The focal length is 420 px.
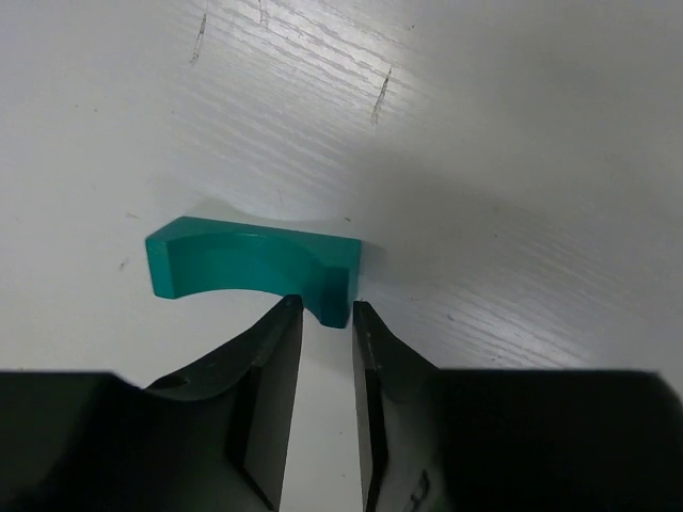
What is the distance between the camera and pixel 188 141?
15.6 cm

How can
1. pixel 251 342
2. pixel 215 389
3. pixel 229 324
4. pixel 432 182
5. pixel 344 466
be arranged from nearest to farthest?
pixel 215 389
pixel 251 342
pixel 432 182
pixel 229 324
pixel 344 466

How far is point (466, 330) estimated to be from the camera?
165 millimetres

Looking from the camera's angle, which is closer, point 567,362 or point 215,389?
point 215,389

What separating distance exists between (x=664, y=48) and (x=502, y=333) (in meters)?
0.103

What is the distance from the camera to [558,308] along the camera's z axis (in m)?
0.154

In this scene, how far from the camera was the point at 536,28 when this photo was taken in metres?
0.120

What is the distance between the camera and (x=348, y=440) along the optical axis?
7.98 inches

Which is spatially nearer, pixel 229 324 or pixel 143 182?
pixel 143 182

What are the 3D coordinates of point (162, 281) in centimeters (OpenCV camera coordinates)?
(-6.6, 0.8, 15.3)

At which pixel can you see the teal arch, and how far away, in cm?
(251, 267), 15.9 cm

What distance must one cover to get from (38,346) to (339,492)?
0.178 metres

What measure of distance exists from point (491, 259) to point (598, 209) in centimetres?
3.8

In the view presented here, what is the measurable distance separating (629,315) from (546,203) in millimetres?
53

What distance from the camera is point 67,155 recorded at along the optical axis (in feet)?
0.555

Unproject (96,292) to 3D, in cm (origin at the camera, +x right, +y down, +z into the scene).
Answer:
(-11.6, 1.6, 19.7)

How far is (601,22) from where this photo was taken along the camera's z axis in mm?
117

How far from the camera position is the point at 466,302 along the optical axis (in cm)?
16.0
